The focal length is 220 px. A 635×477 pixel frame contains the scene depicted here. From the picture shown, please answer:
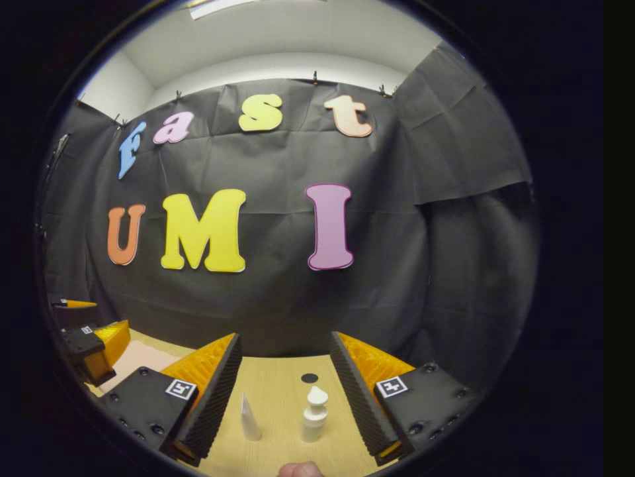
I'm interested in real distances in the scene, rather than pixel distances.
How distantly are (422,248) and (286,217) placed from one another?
0.55 metres

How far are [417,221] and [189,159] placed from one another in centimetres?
94.8

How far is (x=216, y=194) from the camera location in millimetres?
718

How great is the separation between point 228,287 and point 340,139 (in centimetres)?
76.2

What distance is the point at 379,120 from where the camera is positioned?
80.7cm

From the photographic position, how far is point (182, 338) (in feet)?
2.23

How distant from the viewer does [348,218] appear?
0.76 metres

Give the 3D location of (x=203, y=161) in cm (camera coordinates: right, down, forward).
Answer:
(-42.8, -35.8, 72.1)

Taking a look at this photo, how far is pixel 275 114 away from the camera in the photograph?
2.501 ft

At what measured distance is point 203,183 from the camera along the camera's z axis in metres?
0.71

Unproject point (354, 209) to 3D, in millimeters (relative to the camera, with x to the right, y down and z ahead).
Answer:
(133, -121, 765)

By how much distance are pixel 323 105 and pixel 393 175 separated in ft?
1.47

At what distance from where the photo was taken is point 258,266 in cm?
72.1

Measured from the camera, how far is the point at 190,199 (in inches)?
28.04

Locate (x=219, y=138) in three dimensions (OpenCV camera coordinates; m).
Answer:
(-0.372, -0.475, 0.731)

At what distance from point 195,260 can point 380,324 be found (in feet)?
2.48

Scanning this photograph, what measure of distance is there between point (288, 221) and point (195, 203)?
36.4 cm

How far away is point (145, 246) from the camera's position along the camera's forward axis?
690mm
